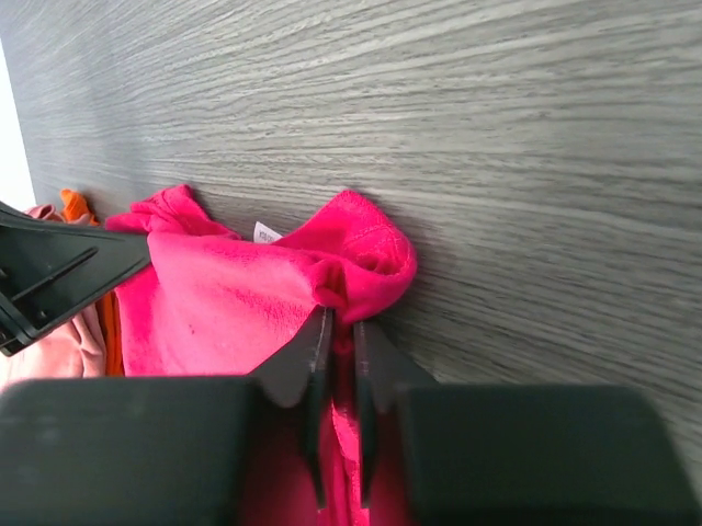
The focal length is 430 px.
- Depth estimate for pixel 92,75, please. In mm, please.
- 308 mm
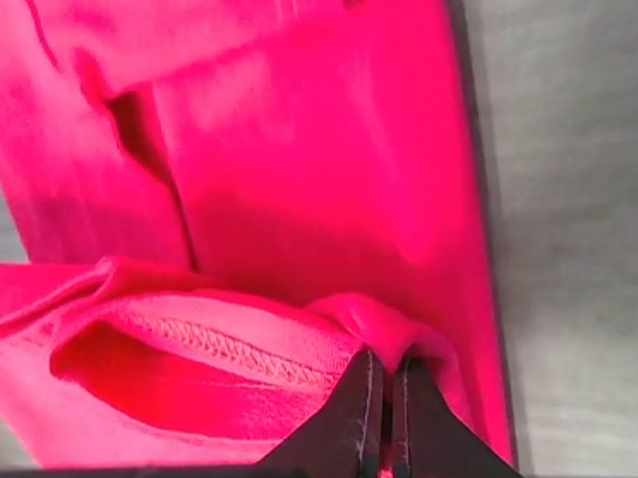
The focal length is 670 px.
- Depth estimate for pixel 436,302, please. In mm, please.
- 147 mm
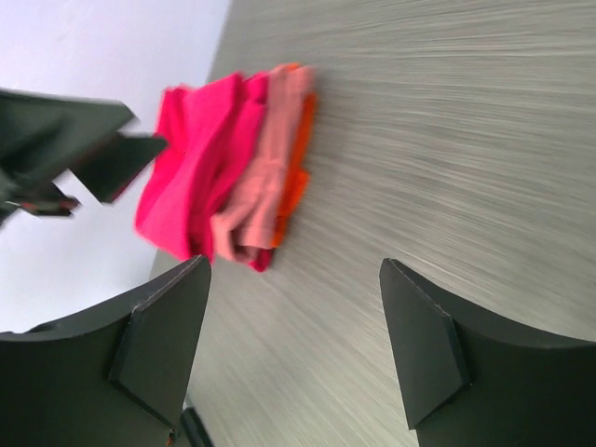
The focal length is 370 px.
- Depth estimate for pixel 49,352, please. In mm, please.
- 56 mm
